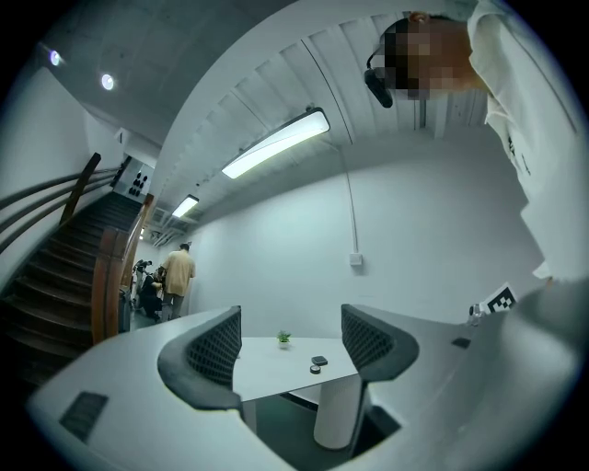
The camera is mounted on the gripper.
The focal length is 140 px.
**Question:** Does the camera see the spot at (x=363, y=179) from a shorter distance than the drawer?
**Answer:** I don't see the drawer anywhere in the frame.

**Question:** The spot at (x=264, y=265) vs the spot at (x=248, y=195), which is nearer the lens?
**Answer:** The spot at (x=264, y=265), it seems.

**Question:** Depth to the little potted plant, please. Answer in centimetres.
**Answer:** 72 centimeters or so.

**Question:** Straight-line distance, the spot at (x=236, y=171) to the spot at (x=183, y=259)? Answer in centimetres.
**Answer:** About 184 centimeters apart.

